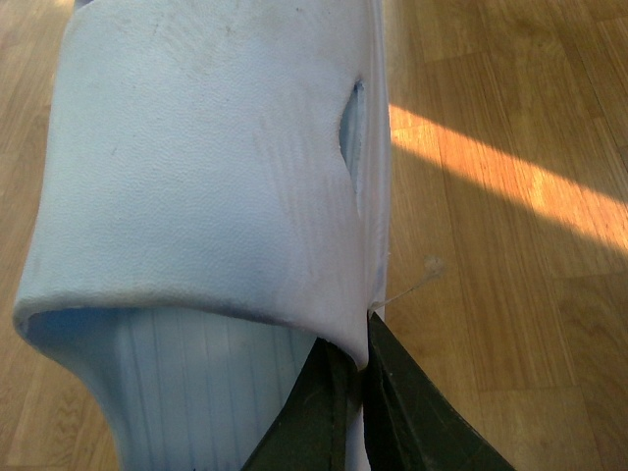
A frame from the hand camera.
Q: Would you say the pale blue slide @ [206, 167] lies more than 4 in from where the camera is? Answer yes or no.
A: no
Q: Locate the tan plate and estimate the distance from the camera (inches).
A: I can't spot any tan plate.
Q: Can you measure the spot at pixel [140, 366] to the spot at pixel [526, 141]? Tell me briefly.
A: About 18.7 in.
